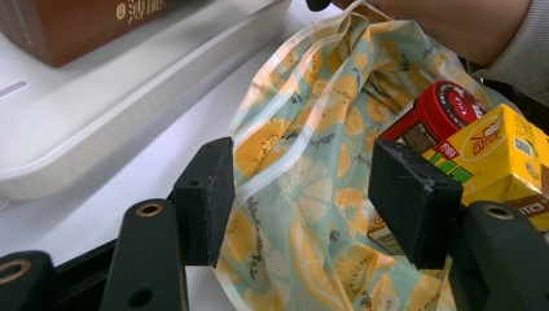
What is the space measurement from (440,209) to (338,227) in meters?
0.083

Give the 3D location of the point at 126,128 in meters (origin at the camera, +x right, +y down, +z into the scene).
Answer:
(-0.089, -0.016, 0.168)

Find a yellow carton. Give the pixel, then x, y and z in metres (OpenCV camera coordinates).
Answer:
[499, 156], at (0.118, 0.000, 0.146)

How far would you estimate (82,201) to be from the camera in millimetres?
155

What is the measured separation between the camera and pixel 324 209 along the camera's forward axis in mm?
135

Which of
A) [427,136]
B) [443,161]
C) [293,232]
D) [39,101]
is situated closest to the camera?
[293,232]

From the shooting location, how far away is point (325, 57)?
0.767ft

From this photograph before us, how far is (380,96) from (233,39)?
0.169m

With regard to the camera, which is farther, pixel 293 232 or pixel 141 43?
pixel 141 43

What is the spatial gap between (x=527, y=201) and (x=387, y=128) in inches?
5.01

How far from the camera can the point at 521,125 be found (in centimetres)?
16.1

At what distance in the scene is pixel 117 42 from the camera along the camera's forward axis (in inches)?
8.48

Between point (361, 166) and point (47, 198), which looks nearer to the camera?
point (47, 198)

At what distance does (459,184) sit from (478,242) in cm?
1.6

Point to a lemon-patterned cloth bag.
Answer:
(311,162)

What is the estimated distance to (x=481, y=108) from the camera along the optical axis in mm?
229

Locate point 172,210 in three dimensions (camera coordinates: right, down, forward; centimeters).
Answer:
(-2.5, 1.3, 6.9)

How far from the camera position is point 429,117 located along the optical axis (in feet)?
0.698

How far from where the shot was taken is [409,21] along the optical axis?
239mm

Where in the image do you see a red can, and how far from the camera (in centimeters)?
(440, 113), 20.6 centimeters
